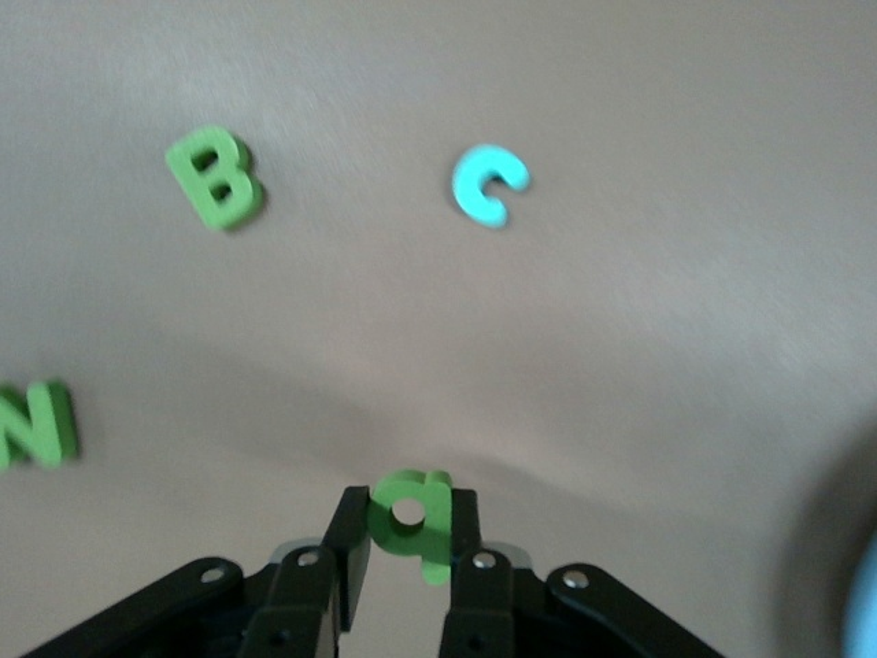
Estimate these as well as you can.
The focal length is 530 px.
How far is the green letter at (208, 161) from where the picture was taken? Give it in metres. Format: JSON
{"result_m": 0.19}

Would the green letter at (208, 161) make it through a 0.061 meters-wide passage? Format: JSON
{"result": true}

